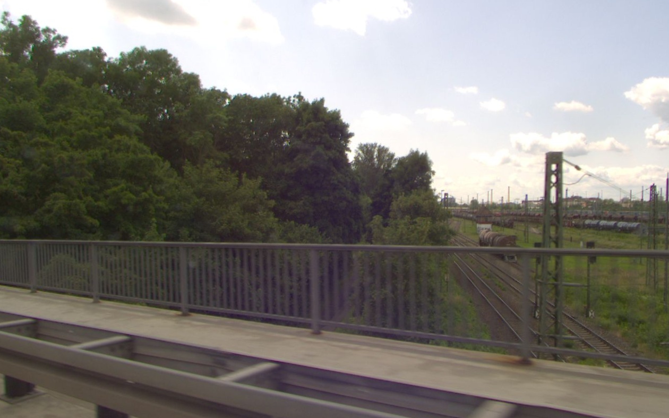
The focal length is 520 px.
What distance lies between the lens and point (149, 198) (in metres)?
24.6

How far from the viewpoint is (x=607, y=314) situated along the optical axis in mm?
43685

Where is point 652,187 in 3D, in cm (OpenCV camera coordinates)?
(3314, -214, 5316)

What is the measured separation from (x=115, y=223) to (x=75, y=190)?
253cm

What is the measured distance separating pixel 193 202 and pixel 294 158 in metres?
26.3

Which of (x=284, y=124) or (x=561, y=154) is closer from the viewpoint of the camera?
(x=561, y=154)

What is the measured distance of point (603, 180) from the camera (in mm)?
14009

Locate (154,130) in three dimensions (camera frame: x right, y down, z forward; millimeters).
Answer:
(-15180, -6387, 45038)

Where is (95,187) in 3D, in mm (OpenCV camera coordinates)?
(-10538, -882, 23514)

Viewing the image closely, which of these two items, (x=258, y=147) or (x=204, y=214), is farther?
(x=258, y=147)

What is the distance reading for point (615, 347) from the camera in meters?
35.3

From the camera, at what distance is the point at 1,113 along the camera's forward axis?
2520 centimetres

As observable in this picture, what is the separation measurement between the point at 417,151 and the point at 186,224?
1695 inches

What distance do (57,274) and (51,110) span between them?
888 inches

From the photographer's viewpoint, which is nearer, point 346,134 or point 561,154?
point 561,154

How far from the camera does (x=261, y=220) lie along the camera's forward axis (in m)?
36.3

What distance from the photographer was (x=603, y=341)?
37.3m

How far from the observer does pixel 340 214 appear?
178 ft

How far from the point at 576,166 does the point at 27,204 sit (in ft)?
66.5

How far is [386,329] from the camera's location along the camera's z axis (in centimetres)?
2005

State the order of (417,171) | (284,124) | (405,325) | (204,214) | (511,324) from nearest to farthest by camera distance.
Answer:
(405,325) < (204,214) < (511,324) < (284,124) < (417,171)

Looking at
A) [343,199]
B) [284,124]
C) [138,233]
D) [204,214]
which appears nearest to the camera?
[138,233]

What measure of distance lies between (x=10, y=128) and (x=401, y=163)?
52.5 m
